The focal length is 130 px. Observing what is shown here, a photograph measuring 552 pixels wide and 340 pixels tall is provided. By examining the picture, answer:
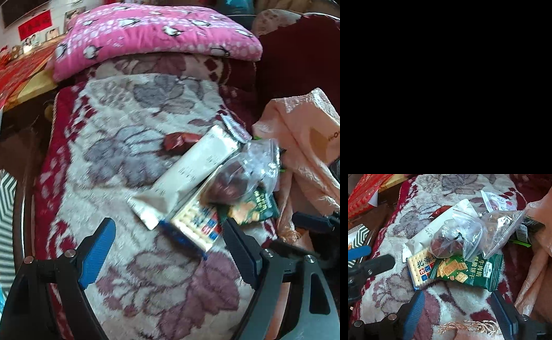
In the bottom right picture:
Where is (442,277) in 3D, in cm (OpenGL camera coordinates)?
(-1.0, -2.8, -16.9)

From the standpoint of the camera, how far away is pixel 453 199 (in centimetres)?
28.7

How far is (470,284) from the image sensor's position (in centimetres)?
15.6

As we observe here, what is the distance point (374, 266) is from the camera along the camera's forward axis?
4.57 inches

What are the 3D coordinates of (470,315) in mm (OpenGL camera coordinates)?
(29, -84, -165)

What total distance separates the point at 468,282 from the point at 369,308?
0.235 meters

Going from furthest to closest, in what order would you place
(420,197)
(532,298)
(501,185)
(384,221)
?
1. (384,221)
2. (420,197)
3. (501,185)
4. (532,298)

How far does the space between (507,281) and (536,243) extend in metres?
0.074

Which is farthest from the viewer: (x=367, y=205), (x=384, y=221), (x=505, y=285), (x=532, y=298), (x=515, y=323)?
(x=367, y=205)

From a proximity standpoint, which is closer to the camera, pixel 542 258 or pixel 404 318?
pixel 404 318

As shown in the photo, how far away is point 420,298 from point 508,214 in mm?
155

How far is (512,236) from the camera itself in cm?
17.0

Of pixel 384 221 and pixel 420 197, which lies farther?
pixel 384 221

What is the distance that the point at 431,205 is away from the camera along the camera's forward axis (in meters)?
0.297

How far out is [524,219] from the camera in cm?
14.9

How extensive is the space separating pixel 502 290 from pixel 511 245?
0.242 feet

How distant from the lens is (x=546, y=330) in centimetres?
5.4

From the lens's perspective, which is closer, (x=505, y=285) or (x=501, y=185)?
(x=505, y=285)

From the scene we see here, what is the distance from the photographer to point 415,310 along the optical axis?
0.297 ft

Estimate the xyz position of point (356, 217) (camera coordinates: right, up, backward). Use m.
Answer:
(-0.965, 0.409, -0.982)

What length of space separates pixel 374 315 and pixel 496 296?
0.250m

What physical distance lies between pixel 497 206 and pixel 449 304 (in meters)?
0.177

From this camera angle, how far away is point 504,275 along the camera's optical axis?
0.180m
